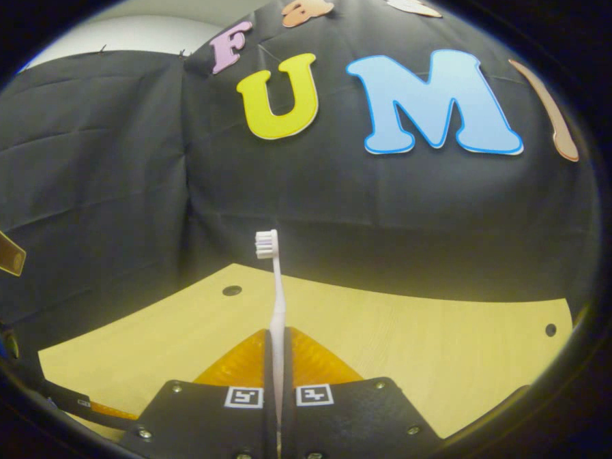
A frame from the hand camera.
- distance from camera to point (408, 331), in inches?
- approximately 12.7 in
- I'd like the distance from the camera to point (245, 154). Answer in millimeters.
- approximately 639 mm
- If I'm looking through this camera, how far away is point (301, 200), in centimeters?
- approximately 56.9 cm
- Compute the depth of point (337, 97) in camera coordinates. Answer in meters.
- approximately 0.451 m
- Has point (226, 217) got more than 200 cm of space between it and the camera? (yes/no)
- no
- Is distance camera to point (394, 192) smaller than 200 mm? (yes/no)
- no
